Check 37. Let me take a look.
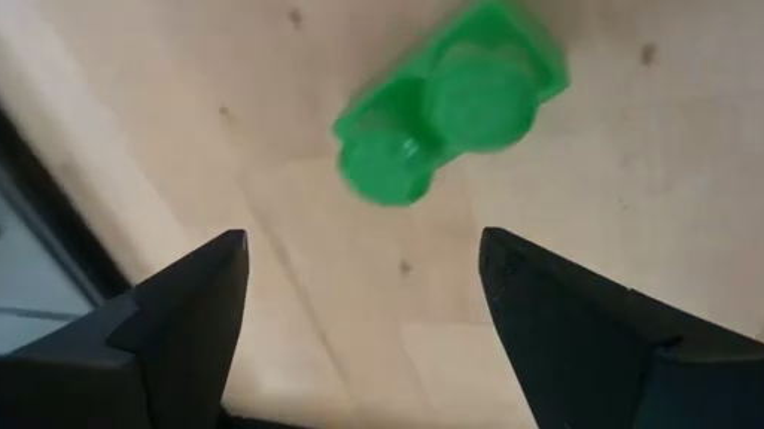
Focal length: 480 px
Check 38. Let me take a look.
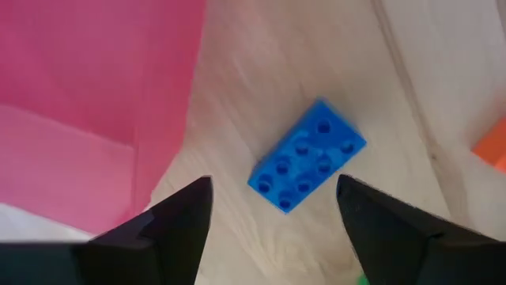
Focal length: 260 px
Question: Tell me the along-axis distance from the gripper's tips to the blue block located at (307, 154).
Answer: 1.3 inches

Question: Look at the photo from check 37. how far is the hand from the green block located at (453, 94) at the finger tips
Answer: 1.5 inches

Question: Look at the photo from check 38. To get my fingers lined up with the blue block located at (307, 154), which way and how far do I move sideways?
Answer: right: 0.7 inches

